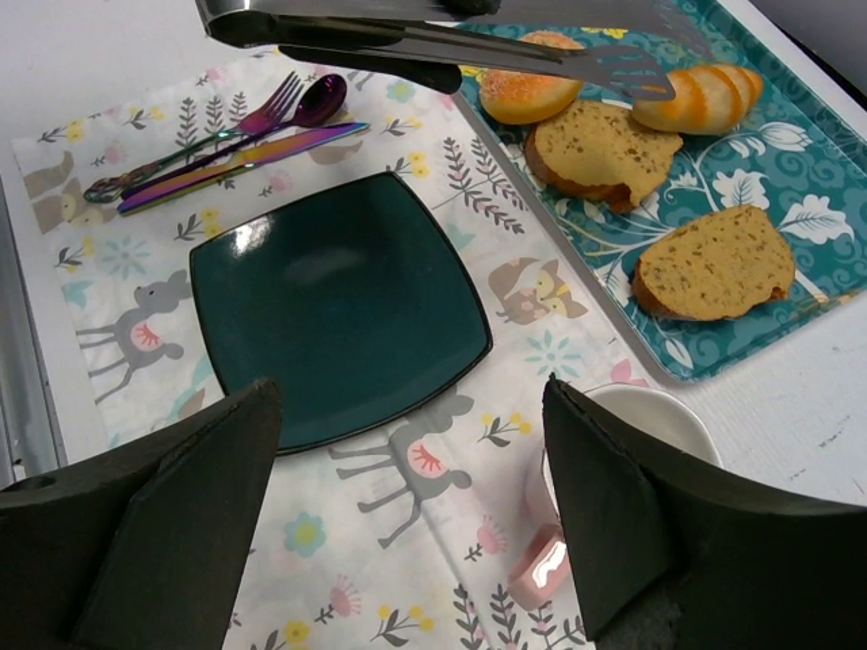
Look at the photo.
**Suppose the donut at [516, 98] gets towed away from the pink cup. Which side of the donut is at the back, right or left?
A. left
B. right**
B

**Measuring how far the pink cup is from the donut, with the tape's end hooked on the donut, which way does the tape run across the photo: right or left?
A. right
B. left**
A

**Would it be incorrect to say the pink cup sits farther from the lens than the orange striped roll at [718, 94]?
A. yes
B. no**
A

